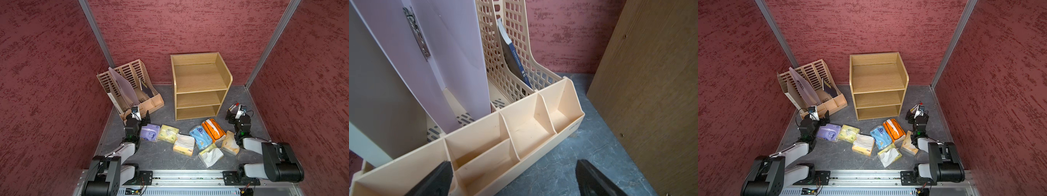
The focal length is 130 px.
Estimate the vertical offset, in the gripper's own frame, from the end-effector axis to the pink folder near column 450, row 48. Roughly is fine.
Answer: up by 2 inches
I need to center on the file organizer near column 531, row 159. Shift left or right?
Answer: right
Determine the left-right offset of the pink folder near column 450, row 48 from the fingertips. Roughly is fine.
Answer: left by 4 inches
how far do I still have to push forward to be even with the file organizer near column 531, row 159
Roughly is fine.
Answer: around 3 inches
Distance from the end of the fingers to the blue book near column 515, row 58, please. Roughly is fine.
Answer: around 7 inches
